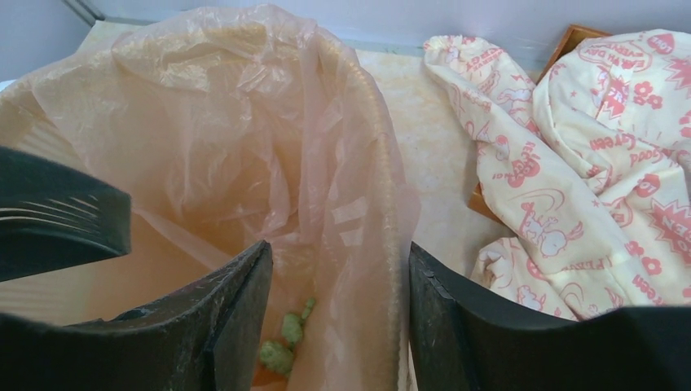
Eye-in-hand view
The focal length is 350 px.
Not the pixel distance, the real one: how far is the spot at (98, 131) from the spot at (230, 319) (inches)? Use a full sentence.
The direct distance between the spot at (98, 131) and the spot at (230, 319) works out to 7.5 inches.
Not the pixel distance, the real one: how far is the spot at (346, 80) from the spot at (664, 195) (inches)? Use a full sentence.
The direct distance between the spot at (346, 80) and the spot at (664, 195) works out to 11.8 inches.
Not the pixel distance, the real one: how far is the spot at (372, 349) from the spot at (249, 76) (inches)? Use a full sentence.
The direct distance between the spot at (372, 349) and the spot at (249, 76) works out to 6.2 inches.
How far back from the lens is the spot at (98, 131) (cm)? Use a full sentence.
The range from the camera to the spot at (98, 131) is 21.8 centimetres.
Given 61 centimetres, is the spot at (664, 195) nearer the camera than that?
Yes
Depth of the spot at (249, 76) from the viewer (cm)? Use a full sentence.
Along the camera's viewing axis, the spot at (249, 76) is 20.0 centimetres out.
